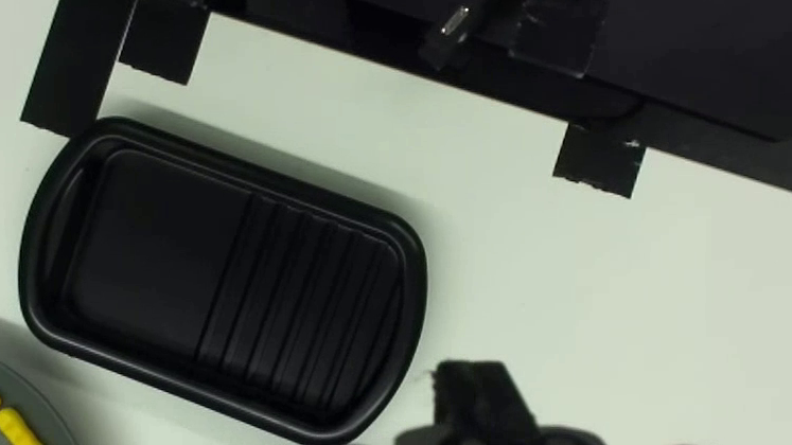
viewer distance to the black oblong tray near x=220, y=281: 51.4 centimetres
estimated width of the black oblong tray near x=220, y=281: 15.3 centimetres
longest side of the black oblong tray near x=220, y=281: 26.1 centimetres
